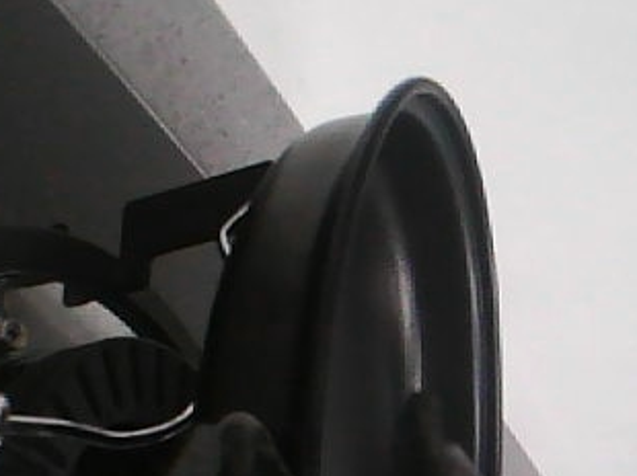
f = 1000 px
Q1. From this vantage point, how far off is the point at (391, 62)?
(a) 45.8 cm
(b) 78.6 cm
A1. a

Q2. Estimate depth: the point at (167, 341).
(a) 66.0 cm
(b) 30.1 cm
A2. b

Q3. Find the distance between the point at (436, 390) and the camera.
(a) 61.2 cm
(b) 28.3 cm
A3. b

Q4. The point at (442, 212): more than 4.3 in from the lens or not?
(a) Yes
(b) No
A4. a

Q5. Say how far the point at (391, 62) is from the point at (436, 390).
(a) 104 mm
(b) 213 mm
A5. b

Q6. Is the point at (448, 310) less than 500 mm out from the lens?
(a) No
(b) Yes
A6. b

